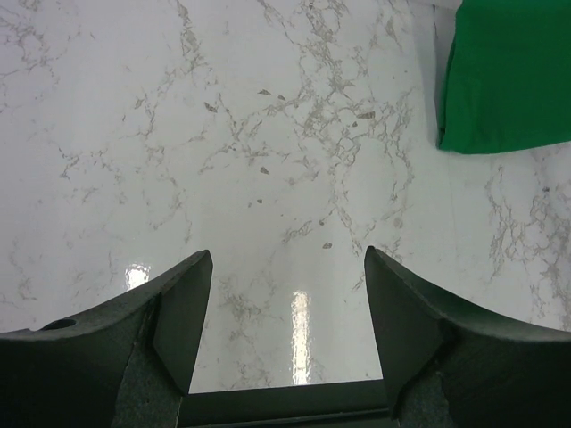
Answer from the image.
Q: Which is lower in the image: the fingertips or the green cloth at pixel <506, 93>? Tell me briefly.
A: The fingertips are lower in the image.
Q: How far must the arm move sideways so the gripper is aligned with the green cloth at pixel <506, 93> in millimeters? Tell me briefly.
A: 243 millimetres right to line up with the green cloth at pixel <506, 93>.
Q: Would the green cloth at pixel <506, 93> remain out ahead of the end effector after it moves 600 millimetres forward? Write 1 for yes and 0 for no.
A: 0
